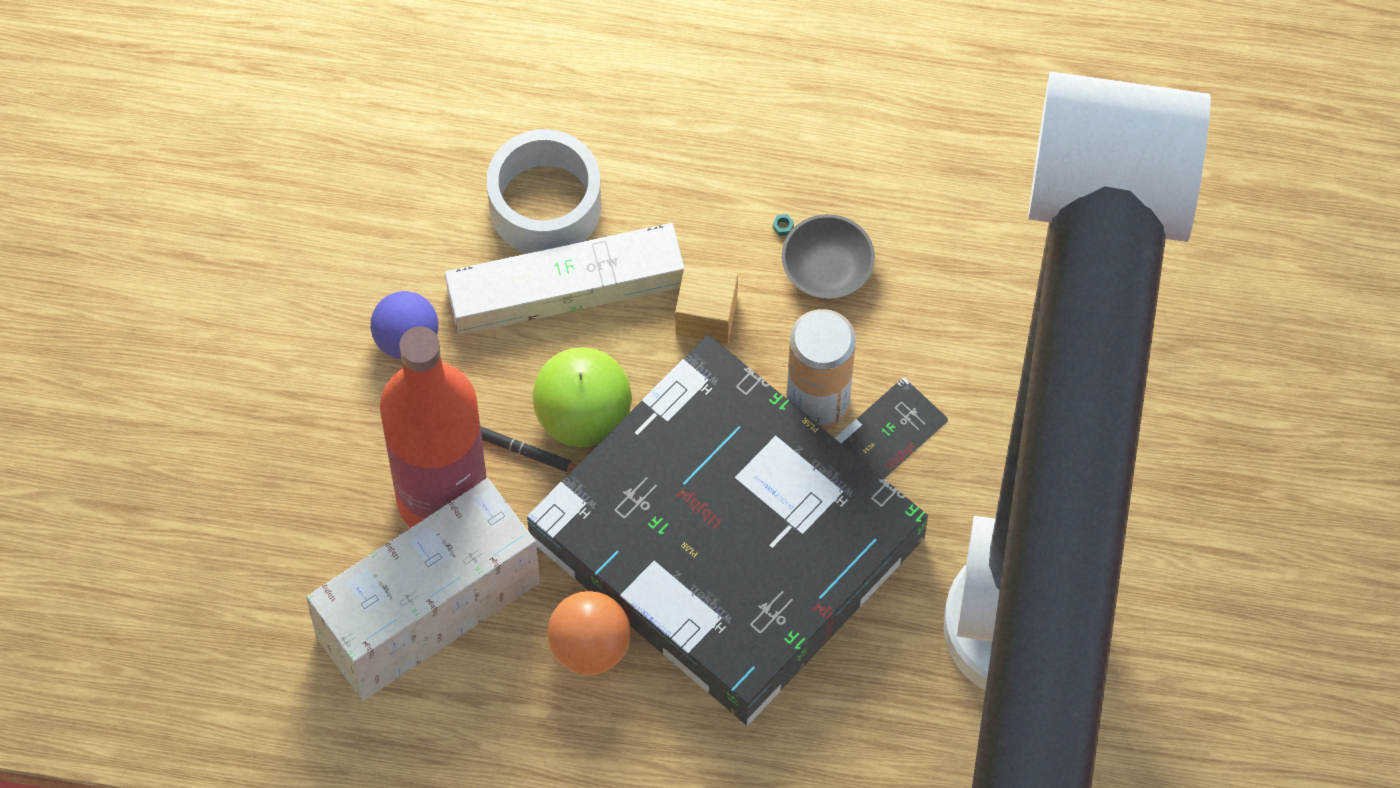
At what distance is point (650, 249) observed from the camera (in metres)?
3.308

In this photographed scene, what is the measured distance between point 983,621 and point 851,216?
43.7 cm

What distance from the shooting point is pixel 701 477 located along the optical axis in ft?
10.517

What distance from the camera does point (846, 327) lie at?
10.404 feet

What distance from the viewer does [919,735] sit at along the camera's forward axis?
3.174 metres

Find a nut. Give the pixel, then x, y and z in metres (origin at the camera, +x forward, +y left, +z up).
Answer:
[783, 219], at (3.354, -0.071, 0.148)

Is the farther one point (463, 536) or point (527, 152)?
point (527, 152)

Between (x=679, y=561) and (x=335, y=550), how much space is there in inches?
11.35

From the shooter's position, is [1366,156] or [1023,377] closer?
[1023,377]

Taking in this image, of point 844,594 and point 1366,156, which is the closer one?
point 844,594

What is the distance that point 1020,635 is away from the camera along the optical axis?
8.096ft

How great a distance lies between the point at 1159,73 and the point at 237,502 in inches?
34.43

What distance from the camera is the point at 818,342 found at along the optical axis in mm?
3166

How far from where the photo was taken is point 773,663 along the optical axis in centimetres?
314.1

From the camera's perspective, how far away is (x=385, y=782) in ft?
10.358

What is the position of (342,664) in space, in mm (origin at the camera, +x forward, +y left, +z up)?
(3161, 286, -216)

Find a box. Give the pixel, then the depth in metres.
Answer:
[424, 589], 3.123 metres

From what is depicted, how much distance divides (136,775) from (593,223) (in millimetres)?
604

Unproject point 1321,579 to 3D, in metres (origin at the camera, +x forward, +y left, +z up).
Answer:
(3.229, -0.507, -0.151)
